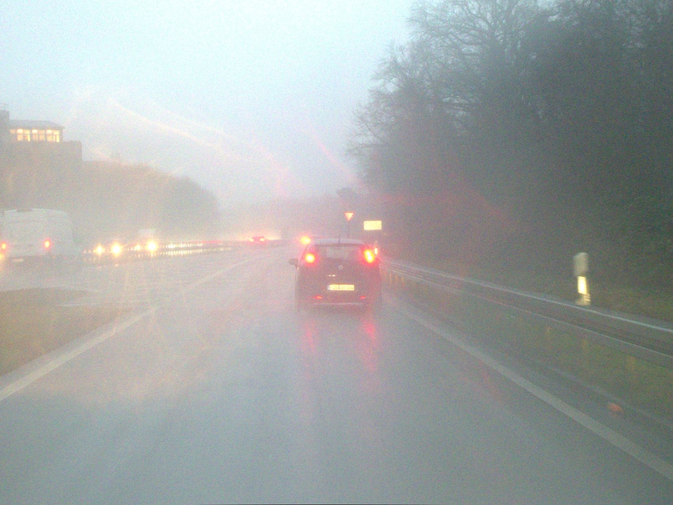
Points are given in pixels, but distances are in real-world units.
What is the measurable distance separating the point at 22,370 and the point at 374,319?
11.4 metres

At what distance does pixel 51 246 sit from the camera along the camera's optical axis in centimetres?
5743

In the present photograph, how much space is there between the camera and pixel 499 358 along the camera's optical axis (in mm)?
17803

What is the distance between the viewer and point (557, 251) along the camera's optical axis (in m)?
15.1

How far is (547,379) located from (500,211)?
1816 millimetres

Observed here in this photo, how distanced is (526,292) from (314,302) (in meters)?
12.2

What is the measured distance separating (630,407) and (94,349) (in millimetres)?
7973

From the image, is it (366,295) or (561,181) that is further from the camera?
(366,295)

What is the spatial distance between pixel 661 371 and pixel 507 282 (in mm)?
1885

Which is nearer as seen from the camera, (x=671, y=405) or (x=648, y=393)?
(x=671, y=405)

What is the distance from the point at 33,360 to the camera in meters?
17.6

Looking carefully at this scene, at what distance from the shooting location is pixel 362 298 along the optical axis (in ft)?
88.7

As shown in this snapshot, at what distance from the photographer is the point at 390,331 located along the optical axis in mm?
26983

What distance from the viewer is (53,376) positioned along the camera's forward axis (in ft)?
50.4

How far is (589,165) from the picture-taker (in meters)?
15.1

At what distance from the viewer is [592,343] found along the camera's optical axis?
1499 cm

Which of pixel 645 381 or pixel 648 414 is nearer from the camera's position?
pixel 648 414

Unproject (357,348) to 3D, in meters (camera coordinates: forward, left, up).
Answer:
(26.93, -0.39, -1.77)

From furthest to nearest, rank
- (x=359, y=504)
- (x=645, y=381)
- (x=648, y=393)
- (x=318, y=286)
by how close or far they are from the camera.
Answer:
1. (x=318, y=286)
2. (x=645, y=381)
3. (x=648, y=393)
4. (x=359, y=504)

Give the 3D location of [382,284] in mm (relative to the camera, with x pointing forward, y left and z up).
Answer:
(27120, -858, -598)

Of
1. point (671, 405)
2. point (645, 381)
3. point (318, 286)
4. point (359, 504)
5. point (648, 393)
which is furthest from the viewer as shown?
point (318, 286)

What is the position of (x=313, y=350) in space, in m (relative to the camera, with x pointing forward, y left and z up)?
(27.12, 0.43, -1.83)

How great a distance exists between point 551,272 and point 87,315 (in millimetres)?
13714
